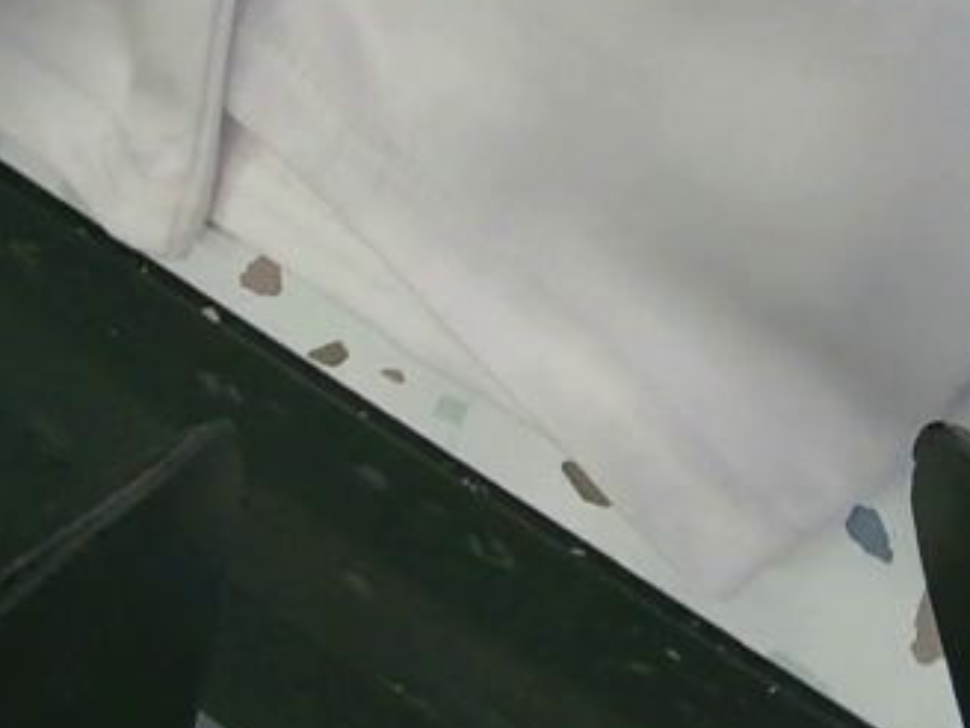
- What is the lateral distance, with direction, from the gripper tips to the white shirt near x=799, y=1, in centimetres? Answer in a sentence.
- The left/right displacement of the white shirt near x=799, y=1 relative to the tool tip is 3.3 cm to the right.
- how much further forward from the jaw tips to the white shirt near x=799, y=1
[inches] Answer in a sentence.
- Looking down the gripper's axis, the fingertips are behind the white shirt near x=799, y=1 by 2.6 in.
